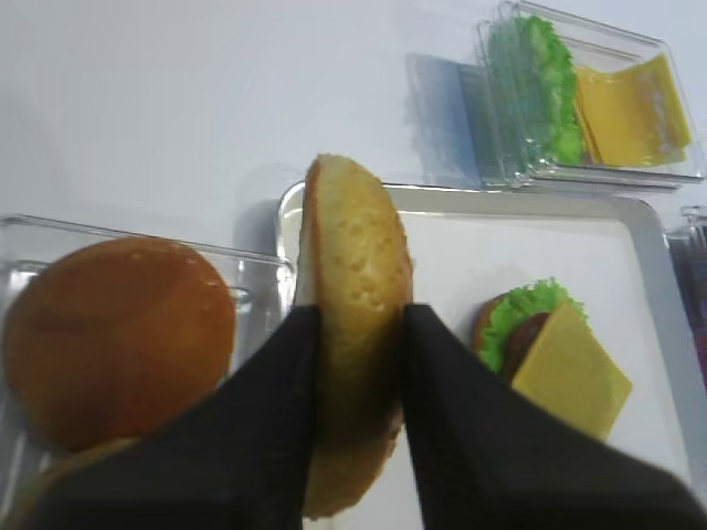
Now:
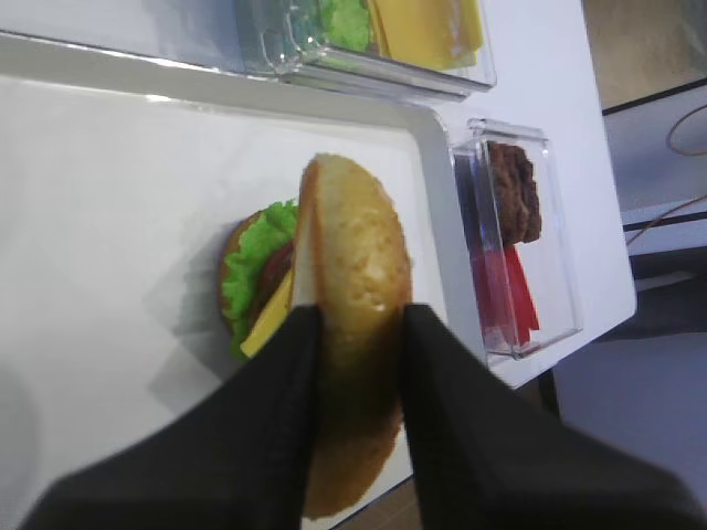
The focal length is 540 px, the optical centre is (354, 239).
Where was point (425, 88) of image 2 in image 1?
[637, 185]
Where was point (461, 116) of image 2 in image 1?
[673, 205]
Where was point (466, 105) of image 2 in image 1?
[678, 195]
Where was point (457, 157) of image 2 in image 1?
[672, 241]
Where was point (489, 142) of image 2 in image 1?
[704, 227]
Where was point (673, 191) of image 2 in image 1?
out of view
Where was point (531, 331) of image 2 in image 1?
out of view
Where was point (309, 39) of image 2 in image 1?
[541, 160]
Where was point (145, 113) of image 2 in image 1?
[418, 224]
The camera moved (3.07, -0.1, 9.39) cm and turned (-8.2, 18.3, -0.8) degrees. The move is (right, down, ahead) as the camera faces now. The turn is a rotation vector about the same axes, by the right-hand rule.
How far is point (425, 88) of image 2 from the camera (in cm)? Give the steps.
Same point in image 1: (637, 185)
Lens distortion: small
Without the rotation = (637, 185) rotated by (8.2, -18.3, 0.8) degrees = (448, 117)
Parallax in y = 117 - 88 = 29 px
Pixels from centre = 117 - 239 = -122 px
Depth = (focal length * move down - pixels from centre * move ahead) / parallax = (540 * (-0.1) - (-122) * 9.39) / 29 = (-54 - (-1145.58)) / 29 = 1091.58 / 29 = 37.6 cm
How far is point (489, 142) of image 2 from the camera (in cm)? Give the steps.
Same point in image 1: (704, 227)
Lens distortion: small
Without the rotation = (704, 227) rotated by (8.2, -18.3, 0.8) degrees = (498, 158)
Parallax in y = 158 - 142 = 16 px
Pixels from centre = 158 - 239 = -81 px
Depth = (focal length * move down - pixels from centre * move ahead) / parallax = (540 * (-0.1) - (-81) * 9.39) / 16 = (-54 - (-760.59)) / 16 = 706.59 / 16 = 44.2 cm
